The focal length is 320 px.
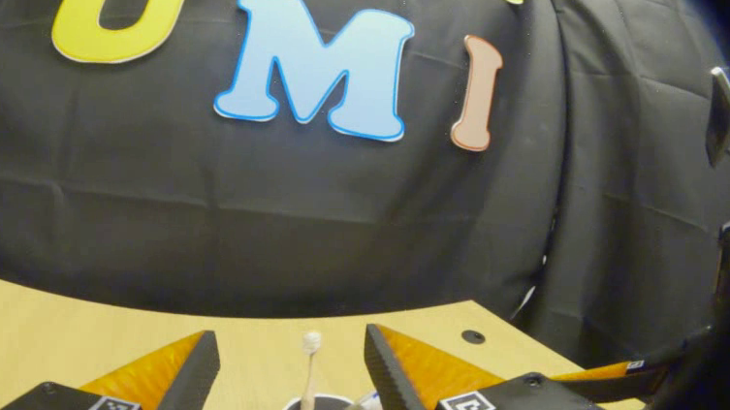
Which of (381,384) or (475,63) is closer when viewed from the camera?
(381,384)

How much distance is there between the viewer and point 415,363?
0.339ft

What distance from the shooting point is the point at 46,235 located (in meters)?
0.341

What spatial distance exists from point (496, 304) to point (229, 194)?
31.92 inches

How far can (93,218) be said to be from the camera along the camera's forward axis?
389 mm

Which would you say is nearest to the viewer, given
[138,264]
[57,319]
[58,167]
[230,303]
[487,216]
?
[57,319]

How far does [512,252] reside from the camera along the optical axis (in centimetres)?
79.1

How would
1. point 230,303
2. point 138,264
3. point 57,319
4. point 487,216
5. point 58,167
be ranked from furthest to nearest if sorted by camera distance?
point 487,216 → point 230,303 → point 138,264 → point 58,167 → point 57,319

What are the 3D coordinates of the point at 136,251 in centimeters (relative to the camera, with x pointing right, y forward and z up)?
(-40.5, 44.3, -10.4)

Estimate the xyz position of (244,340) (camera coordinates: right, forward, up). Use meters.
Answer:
(-0.175, 0.421, -0.249)

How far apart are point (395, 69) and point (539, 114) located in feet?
1.415

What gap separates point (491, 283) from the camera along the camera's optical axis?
0.794m

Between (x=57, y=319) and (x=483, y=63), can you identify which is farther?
(x=483, y=63)

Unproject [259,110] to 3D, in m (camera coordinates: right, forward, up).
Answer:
(-0.173, 0.478, 0.183)

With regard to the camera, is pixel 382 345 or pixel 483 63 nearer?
pixel 382 345

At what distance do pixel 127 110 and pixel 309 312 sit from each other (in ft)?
1.970

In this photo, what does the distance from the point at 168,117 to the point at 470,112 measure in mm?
606

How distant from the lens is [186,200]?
46.8cm

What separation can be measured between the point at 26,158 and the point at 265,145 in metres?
0.465

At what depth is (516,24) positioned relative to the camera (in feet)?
2.087

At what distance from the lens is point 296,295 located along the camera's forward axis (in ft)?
2.067

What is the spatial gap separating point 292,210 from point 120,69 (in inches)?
17.09

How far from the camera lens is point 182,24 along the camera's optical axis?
1.221 ft
